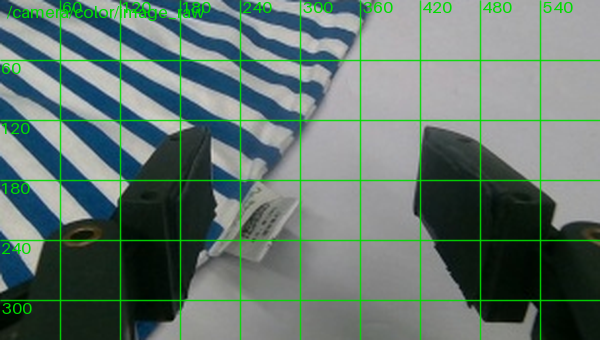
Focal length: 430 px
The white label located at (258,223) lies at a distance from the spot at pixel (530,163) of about 9.9 cm.
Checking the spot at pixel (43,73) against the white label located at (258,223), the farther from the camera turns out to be the spot at pixel (43,73).
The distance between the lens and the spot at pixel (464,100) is 17.3 cm.
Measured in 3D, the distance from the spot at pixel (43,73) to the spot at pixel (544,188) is 23.3 cm.
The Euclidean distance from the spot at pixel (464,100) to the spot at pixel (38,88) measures 20.1 cm.
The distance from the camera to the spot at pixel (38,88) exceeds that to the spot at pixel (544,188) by 5.6 cm.
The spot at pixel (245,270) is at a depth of 14.5 cm.
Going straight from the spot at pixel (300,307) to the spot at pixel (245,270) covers 2.2 cm.
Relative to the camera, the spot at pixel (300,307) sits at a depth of 13.6 cm.
